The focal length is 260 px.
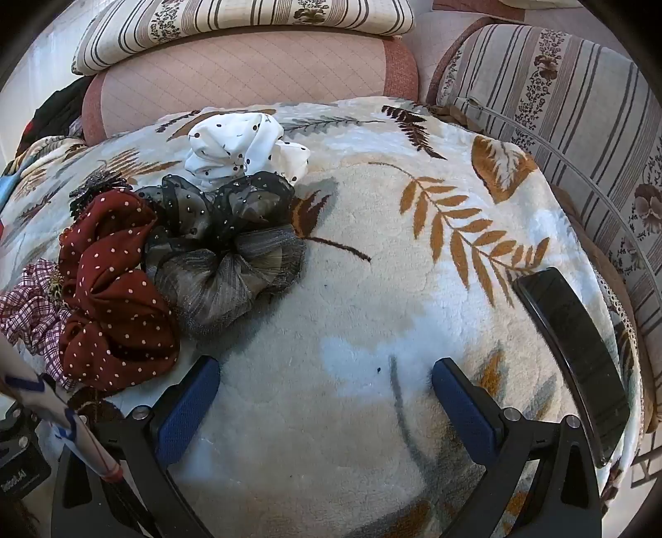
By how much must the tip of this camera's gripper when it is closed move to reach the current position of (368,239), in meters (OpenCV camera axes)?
(0.025, -0.066, 0.029)

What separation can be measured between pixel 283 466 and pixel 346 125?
13.85 inches

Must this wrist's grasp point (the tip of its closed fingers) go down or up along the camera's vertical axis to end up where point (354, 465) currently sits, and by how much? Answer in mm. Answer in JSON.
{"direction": "down", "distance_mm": 34}

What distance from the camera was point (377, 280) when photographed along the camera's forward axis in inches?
5.49

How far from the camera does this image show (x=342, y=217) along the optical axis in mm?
171

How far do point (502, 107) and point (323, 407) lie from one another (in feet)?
1.73

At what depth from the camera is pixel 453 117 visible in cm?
37.5

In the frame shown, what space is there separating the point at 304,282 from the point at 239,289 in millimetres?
39

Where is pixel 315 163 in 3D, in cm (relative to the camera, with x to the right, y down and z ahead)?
(-1.1, -11.1, 21.3)

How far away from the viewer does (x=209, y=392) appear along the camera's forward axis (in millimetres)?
91

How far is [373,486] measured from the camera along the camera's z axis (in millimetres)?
76

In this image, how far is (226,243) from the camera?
0.353 feet

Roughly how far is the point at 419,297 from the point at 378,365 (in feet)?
0.15

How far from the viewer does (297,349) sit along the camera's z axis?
0.371 feet

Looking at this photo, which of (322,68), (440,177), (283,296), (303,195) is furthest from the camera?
(322,68)

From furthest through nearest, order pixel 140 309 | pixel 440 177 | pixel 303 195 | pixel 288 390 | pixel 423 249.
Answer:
pixel 440 177, pixel 303 195, pixel 423 249, pixel 288 390, pixel 140 309

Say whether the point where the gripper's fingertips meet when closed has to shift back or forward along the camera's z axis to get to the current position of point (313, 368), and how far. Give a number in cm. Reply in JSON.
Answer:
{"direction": "back", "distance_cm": 2.2}

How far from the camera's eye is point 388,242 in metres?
0.16

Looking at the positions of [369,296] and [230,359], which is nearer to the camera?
[230,359]

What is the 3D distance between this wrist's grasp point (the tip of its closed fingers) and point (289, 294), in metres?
0.04

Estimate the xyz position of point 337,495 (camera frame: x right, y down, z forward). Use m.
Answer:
(0.004, 0.081, 0.073)

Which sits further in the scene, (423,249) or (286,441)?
(423,249)

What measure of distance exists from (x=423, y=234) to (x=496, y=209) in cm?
12.3

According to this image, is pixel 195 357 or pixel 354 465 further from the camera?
pixel 195 357

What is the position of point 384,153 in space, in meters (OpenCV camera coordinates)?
(0.059, -0.135, 0.232)

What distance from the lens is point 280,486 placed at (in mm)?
74

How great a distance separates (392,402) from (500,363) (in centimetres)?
6.7
